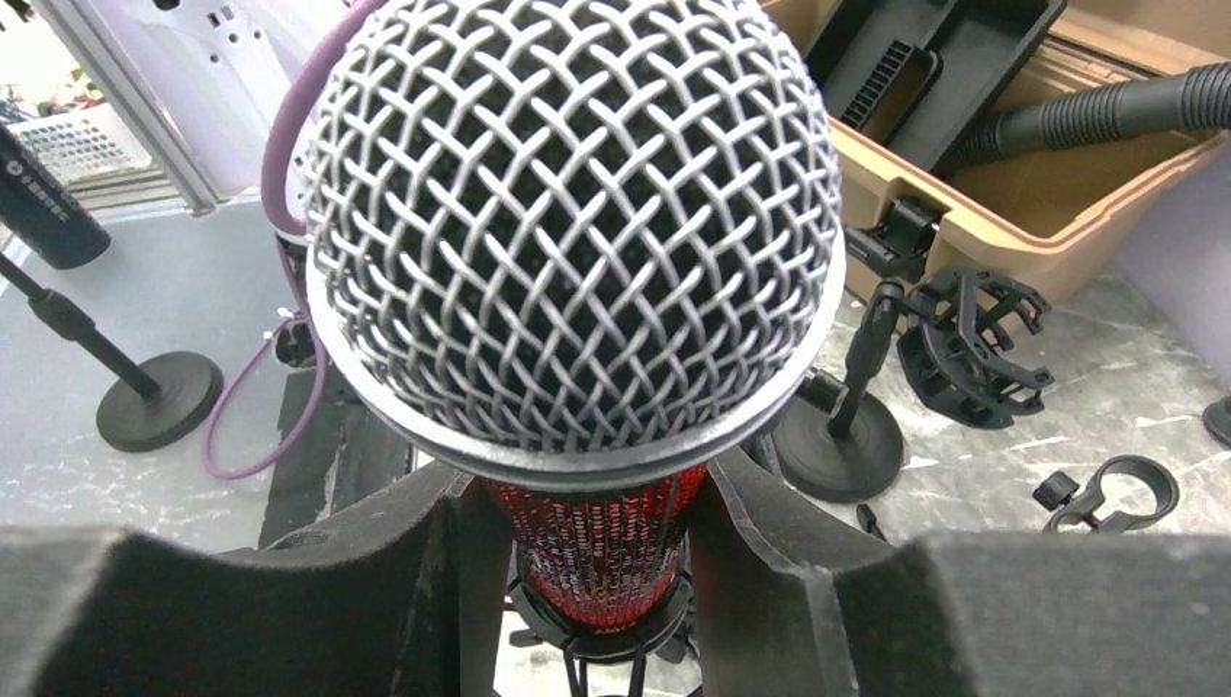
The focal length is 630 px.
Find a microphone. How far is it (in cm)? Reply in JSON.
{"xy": [578, 260], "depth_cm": 5.7}
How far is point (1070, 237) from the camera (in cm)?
42.4
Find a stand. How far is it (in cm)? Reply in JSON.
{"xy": [160, 400], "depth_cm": 59.3}
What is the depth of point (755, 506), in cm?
8.7
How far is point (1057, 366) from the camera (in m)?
0.564
